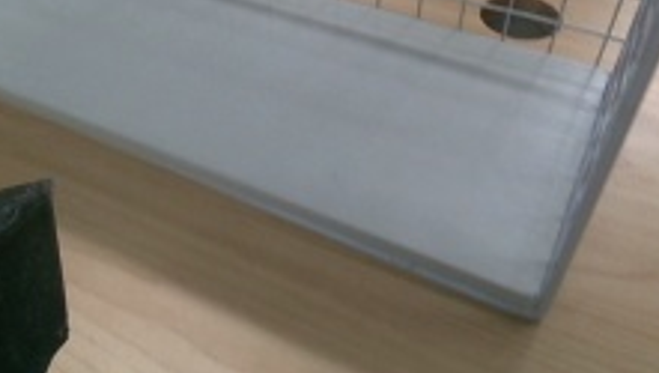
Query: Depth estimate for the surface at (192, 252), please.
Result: 286 mm.
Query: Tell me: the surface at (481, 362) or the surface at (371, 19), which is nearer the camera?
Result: The surface at (481, 362).
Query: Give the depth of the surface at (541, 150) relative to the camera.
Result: 303 mm.
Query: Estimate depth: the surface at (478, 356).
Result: 251 mm.
